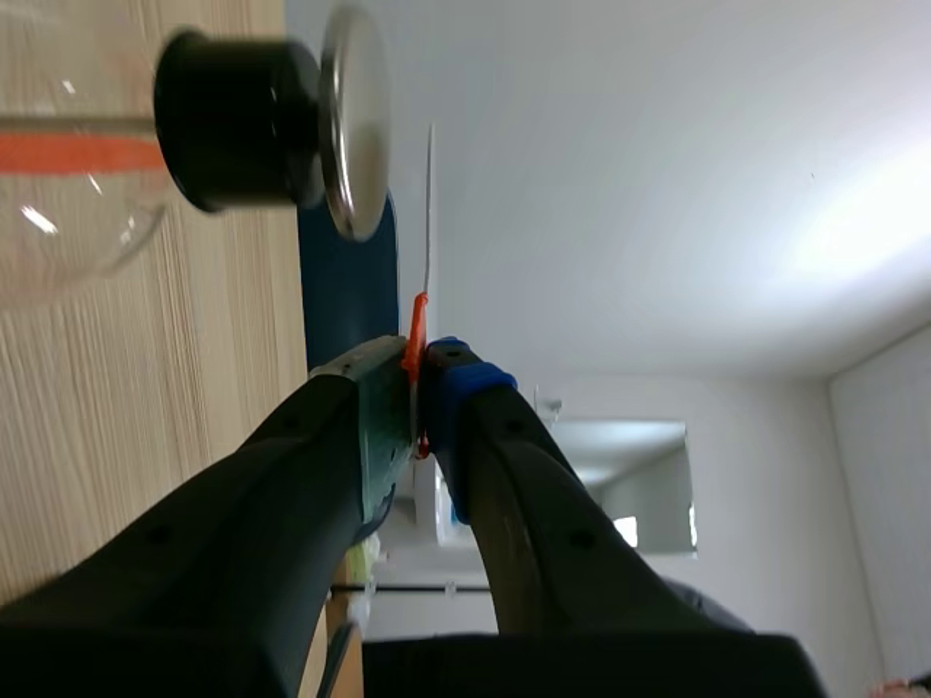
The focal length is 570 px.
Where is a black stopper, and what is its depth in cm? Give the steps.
Location: (234, 101)
Edge pixels: (234, 41), (240, 205)
Span in the image = √((240 - 234)² + (205 - 41)²) = 164 px
Real span ≈ 3.4 cm
Distance = focal length × real span / span in the image = 570 × 3.4 / 164 = 11.8 cm
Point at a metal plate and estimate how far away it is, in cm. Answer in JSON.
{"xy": [354, 73], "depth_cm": 11.9}
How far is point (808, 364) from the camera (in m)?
2.54
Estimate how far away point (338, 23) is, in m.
0.11
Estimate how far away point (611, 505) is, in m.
2.82
